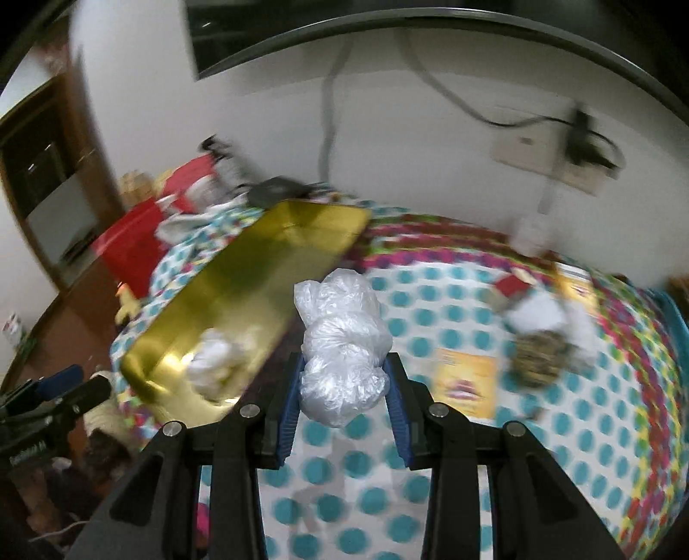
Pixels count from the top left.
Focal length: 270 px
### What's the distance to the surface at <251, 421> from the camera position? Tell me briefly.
7.1 centimetres or so.

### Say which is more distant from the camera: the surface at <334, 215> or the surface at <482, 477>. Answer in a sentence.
The surface at <334, 215> is further.

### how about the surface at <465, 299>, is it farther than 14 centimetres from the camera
yes

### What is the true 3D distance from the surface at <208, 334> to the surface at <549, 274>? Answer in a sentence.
I get 43.8 centimetres.

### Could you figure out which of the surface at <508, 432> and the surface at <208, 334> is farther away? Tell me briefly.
Farther: the surface at <208, 334>

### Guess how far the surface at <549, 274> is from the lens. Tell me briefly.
Maybe 29.3 centimetres.

